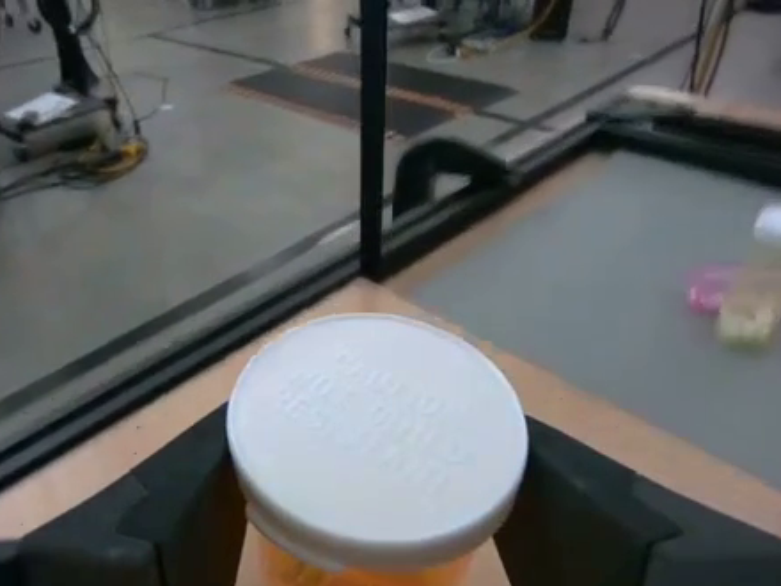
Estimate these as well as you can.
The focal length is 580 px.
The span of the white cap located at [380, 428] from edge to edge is 4.3 cm.
